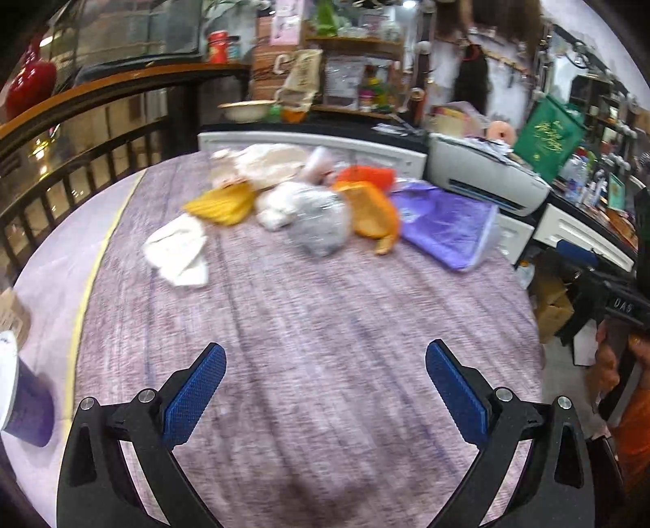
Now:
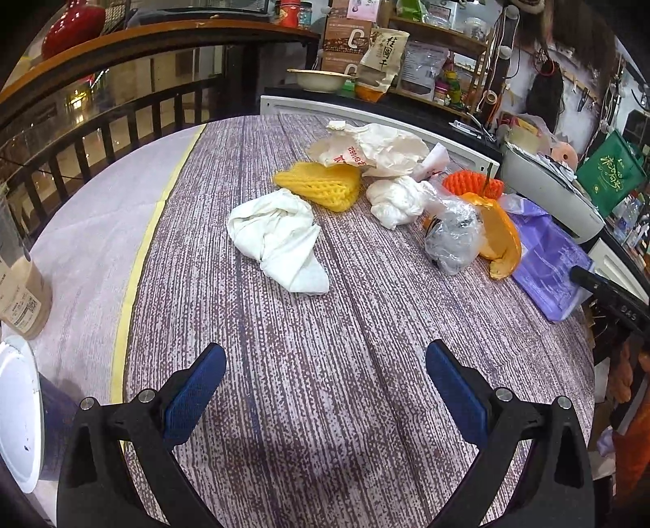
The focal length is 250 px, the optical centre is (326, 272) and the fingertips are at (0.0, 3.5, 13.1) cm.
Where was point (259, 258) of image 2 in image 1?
[159, 266]
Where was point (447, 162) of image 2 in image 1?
[331, 161]
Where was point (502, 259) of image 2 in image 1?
[390, 234]
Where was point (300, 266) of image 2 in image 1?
[184, 267]
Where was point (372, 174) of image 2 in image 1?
[256, 188]
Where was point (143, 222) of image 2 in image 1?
[92, 257]
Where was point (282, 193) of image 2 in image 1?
[184, 217]
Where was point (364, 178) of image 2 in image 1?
[253, 193]
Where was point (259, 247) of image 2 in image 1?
[161, 259]
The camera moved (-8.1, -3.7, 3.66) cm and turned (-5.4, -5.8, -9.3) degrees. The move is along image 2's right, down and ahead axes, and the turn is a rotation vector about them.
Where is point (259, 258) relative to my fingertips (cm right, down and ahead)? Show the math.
Same point in image 1: (159, 266)
Lens distortion: too large to triangulate
Estimated depth ≈ 17.2 cm
Right of the camera = (x - centre x) · depth / focal length = (259 - 326) · 17.2 / 250 = -4.6 cm
Down from the camera = (y - centre y) · depth / focal length = (258 - 272) · 17.2 / 250 = -1.0 cm
From the fingertips = (right, down, depth) - fingertips = (-4.6, -1.0, 17.2) - (0.0, 3.5, 13.1) = (-4.6, -4.5, 4.1) cm
Between the fingers? no
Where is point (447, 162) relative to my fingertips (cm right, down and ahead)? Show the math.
Same point in image 1: (331, 161)
Lens distortion: too large to triangulate
Estimated depth ≈ 24.9 cm
Right of the camera ≈ 14.3 cm
Down from the camera ≈ -13.0 cm
From the fingertips = (right, down, depth) - fingertips = (14.3, -13.0, 24.9) - (0.0, 3.5, 13.1) = (14.3, -16.5, 11.8) cm
Between the fingers? no
